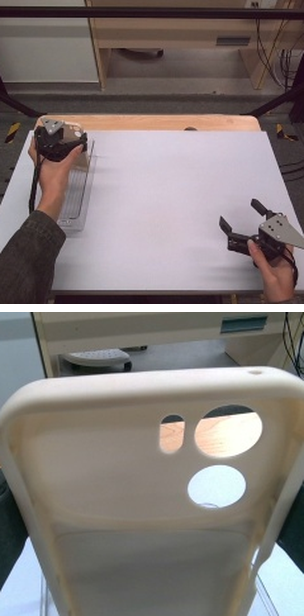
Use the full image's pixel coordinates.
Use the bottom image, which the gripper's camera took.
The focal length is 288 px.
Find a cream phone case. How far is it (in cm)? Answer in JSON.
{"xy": [156, 494], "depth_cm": 8.2}
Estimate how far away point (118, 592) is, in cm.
10.4
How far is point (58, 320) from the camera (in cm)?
116.5
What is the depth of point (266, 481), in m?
0.078
